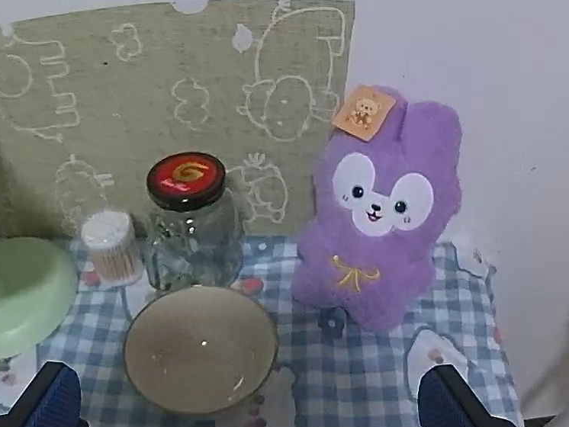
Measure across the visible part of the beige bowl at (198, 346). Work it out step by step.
Real size ≈ 12.7 cm
Edges: (123, 351), (276, 351)
Size in pixels = 276 − 123 = 153 px
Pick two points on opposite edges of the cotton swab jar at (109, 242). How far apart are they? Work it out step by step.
Real size ≈ 8.5 cm
Edges: (102, 210), (119, 285)
Size in pixels = √((119 − 102)² + (285 − 210)²) = 77 px
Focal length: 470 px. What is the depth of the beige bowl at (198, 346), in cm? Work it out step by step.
Distance = focal length × real size ÷ size in pixels = 470 × 12.7 ÷ 153 = 39.0 cm
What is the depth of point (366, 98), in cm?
39.4
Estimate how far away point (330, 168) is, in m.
0.414
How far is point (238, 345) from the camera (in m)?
0.408
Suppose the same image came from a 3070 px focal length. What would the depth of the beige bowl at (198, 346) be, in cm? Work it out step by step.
Distance = focal length × real size ÷ size in pixels = 3070 × 12.7 ÷ 153 = 254.8 cm
